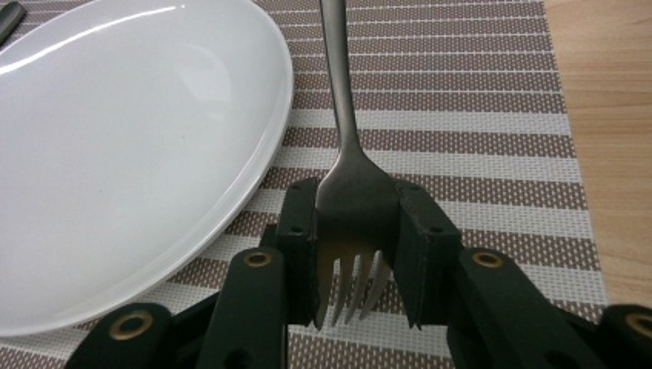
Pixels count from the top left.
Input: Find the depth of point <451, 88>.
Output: 6 in
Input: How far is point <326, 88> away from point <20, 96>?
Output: 7 in
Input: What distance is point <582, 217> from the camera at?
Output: 5 in
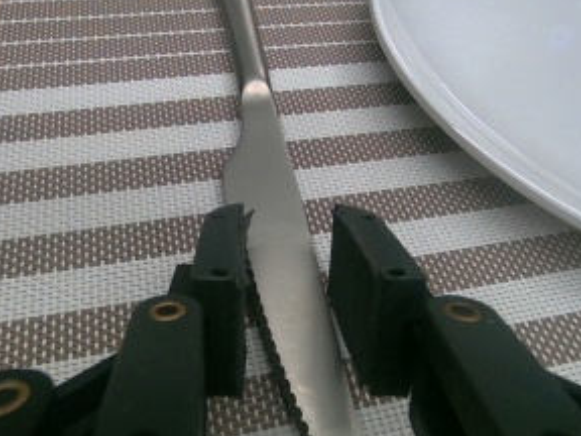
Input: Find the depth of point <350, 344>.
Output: 3 in
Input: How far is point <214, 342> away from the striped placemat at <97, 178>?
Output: 3 in
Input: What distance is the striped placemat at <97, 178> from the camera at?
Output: 5 in
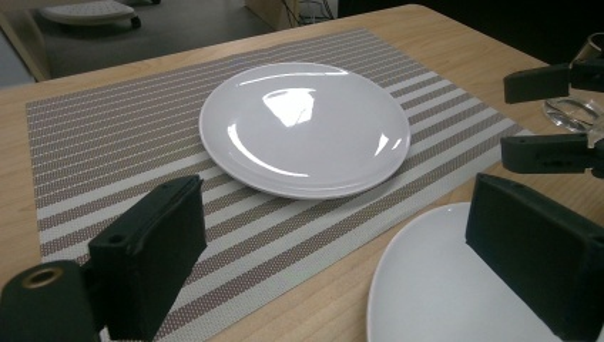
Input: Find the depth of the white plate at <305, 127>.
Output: 12 in
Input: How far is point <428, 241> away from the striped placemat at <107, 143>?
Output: 11 in
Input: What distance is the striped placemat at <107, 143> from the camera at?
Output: 11 in
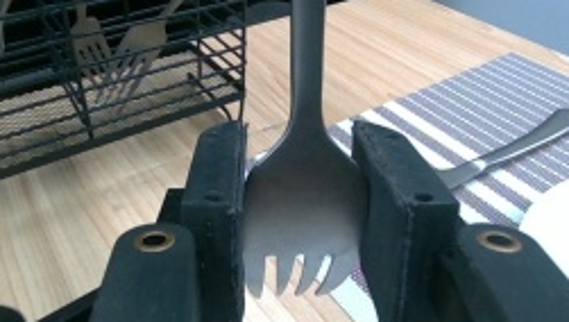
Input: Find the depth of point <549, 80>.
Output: 16 in
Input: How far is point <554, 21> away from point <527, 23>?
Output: 3 in
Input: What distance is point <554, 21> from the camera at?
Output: 56 in
